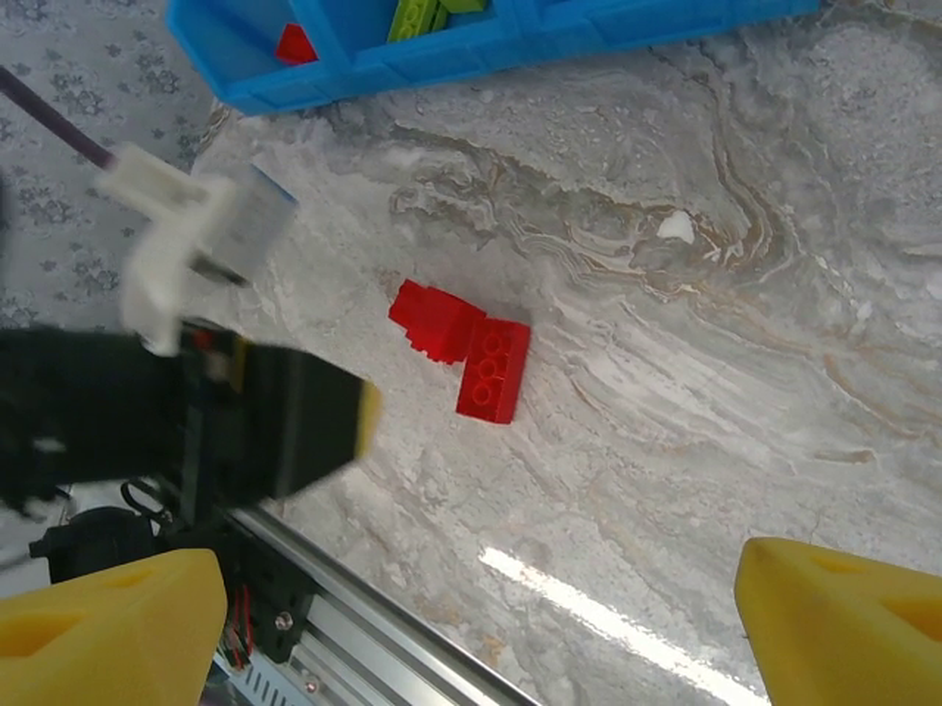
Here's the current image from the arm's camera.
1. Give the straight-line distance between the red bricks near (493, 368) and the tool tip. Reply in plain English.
That's about 27 cm.
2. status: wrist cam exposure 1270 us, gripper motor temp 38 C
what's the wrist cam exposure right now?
1270 us
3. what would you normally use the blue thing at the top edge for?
holding and sorting small parts
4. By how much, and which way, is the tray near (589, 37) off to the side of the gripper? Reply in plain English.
Roughly 7 cm to the right.
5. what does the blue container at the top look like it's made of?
It looks like it's made of plastic.
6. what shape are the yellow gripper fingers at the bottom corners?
They look like chunky wedges that narrow toward the top.
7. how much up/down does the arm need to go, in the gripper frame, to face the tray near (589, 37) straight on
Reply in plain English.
You need 10 cm up.
